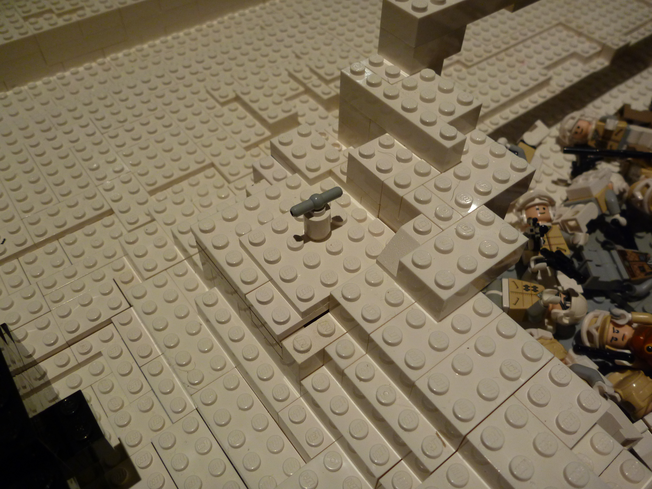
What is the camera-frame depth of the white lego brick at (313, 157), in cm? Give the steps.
Edge pixels: (274, 137), (328, 175)
Physical size parallel to the image plane ≈ 2.3 cm
Size in pixels = sqrt((328 - 274)^2 + (175 - 137)^2) = 66 px
Focal length ≈ 530 px
Depth = focal length * physical size / size in pixels = 530 * 2.3 / 66 = 18.5 cm
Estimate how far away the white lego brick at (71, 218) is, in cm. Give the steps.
Edge pixels: (28, 231), (104, 197)
Physical size parallel to the image plane ≈ 3.5 cm
Size in pixels = sqrt((104 - 28)^2 + (231 - 197)^2) = 83 px
Depth = focal length * physical size / size in pixels = 530 * 3.5 / 83 = 22.3 cm
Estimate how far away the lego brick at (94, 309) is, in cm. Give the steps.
Edge pixels: (59, 328), (122, 293)
Physical size parallel to the image plane ≈ 2.6 cm
Size in pixels = sqrt((122 - 59)^2 + (328 - 293)^2) = 72 px
Depth = focal length * physical size / size in pixels = 530 * 2.6 / 72 = 19.1 cm
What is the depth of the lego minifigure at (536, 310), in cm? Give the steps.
Edge pixels: (485, 295), (586, 310)
Physical size parallel to the image plane ≈ 3.8 cm
Size in pixels = sqrt((586 - 485)^2 + (310 - 295)^2) = 102 px
Depth = focal length * physical size / size in pixels = 530 * 3.8 / 102 = 19.7 cm
